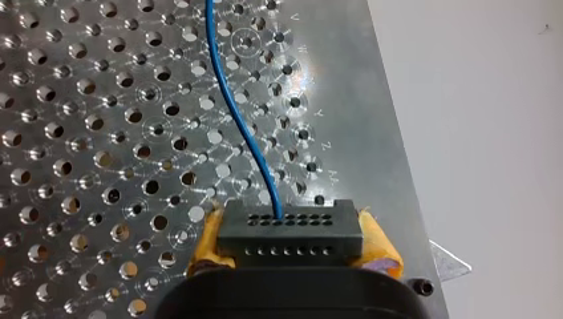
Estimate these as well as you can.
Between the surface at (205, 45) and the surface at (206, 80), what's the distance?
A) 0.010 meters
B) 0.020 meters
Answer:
B)
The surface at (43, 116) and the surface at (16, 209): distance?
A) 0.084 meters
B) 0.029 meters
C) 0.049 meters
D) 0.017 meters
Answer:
C)
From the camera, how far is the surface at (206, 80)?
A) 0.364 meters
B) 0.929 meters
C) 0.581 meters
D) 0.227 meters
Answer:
D)
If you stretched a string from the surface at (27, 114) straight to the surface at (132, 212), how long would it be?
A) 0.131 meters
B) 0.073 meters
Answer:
B)
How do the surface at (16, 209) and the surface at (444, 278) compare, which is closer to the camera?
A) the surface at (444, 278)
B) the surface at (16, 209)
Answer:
B)
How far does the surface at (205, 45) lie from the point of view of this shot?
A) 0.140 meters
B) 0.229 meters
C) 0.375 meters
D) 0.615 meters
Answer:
B)
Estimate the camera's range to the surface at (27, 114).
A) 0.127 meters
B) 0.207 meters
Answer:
B)
